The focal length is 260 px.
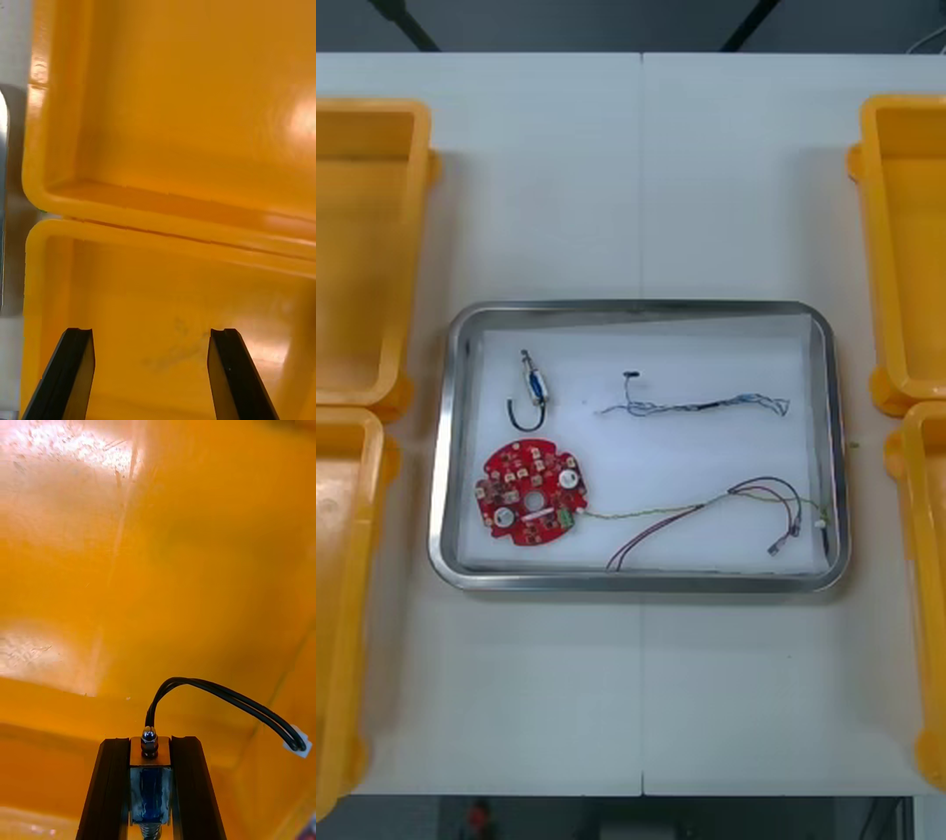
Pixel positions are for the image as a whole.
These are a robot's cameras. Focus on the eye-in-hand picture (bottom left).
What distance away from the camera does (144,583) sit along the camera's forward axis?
0.592ft

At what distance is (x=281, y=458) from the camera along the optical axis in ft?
0.491

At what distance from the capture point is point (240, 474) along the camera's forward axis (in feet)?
0.503

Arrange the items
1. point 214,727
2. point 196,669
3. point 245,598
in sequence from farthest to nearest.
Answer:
1. point 214,727
2. point 196,669
3. point 245,598

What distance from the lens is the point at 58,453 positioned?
0.151 metres

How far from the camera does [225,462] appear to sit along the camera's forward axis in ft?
0.496

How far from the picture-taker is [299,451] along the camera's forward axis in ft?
0.486

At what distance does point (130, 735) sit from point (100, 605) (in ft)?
0.420

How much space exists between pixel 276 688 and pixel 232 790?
0.104m

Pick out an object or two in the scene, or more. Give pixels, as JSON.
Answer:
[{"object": "black cable", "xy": [217, 690]}]

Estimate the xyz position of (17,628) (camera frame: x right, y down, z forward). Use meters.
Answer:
(-0.102, 0.004, 0.196)

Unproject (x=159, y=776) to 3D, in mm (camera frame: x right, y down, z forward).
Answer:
(2, 53, 88)

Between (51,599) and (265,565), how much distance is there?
151 mm

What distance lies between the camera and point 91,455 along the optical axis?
151 millimetres

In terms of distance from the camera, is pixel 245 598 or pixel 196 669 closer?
pixel 245 598

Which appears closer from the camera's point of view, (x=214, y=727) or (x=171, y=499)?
(x=171, y=499)

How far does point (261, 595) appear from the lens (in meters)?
0.182

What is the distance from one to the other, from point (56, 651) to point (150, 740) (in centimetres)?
13.5
